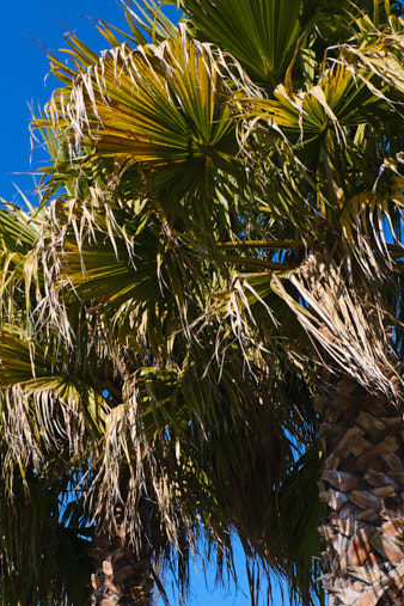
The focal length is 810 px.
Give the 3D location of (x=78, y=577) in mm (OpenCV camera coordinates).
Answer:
(-1096, 2437, 7154)

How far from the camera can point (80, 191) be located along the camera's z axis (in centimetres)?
595

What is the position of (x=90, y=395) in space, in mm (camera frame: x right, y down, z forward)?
(-810, 667, 5867)

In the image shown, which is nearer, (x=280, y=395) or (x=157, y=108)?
(x=157, y=108)

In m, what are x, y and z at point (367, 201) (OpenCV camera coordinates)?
(0.84, -0.52, 4.15)

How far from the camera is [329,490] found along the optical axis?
4203 mm

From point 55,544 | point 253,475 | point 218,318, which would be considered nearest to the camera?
point 218,318

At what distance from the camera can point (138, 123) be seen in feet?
13.2

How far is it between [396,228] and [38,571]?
3895 mm

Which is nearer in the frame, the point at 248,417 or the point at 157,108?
the point at 157,108

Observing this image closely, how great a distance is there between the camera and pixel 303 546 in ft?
19.1

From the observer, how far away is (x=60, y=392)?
5.69m

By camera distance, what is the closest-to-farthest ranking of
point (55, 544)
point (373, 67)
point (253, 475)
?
1. point (373, 67)
2. point (253, 475)
3. point (55, 544)

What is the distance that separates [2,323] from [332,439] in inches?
113

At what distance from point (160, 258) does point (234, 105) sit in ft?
3.23

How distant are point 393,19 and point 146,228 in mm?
1728

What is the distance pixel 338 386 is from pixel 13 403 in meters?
2.34

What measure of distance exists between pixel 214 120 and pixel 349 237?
90cm

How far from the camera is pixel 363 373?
13.8 ft

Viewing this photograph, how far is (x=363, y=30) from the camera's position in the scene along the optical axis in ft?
13.9

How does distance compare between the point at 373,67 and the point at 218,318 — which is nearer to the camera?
the point at 373,67

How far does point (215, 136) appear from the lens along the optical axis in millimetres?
4108

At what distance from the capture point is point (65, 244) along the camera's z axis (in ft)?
15.0
